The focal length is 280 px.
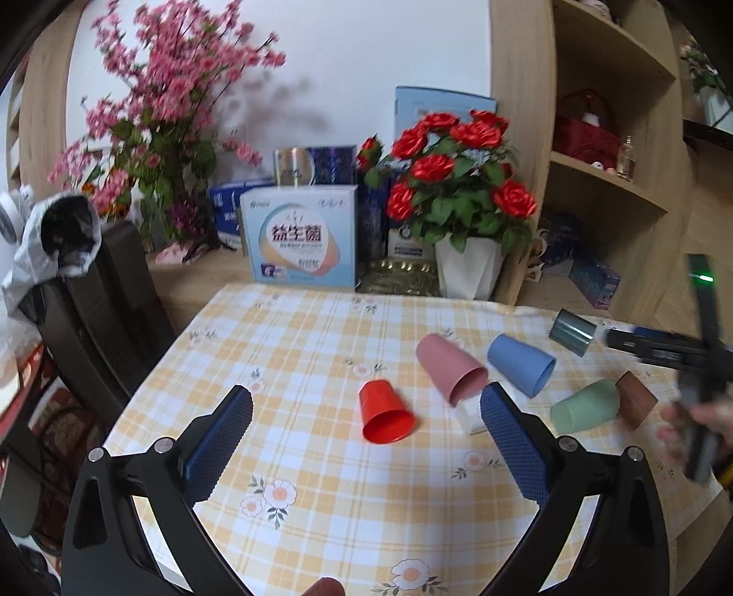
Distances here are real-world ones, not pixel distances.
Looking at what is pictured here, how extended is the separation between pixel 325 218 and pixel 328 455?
483 mm

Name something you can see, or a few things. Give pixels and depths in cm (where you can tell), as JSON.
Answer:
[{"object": "pink cup", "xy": [451, 366], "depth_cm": 36.3}, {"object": "light green cup", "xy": [586, 407], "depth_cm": 29.1}, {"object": "white cup", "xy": [469, 415], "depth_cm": 31.8}, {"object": "black chair", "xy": [92, 312]}, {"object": "red cup", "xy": [385, 412]}, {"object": "dark teal cup", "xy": [572, 332], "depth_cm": 45.1}]

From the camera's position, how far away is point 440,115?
1.343 ft

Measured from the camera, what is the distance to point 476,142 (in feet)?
1.137

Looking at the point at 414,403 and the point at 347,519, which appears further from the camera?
the point at 414,403

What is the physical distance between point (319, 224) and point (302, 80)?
52.0 centimetres

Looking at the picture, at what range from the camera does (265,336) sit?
0.500 m

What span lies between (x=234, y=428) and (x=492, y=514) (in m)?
0.318

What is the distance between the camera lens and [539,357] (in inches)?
14.00

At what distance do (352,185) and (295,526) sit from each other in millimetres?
674

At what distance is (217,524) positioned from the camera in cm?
21.7

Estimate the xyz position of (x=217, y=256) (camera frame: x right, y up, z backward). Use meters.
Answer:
(-0.505, 0.162, -0.866)

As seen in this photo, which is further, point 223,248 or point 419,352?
point 223,248

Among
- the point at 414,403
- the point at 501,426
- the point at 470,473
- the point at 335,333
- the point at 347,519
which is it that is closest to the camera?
the point at 501,426

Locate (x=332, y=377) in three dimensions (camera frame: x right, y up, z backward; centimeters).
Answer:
(-4.9, -11.3, -42.6)

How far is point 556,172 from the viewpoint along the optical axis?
26.37 inches

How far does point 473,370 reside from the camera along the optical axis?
38.2 centimetres

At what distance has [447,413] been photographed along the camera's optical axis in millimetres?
371
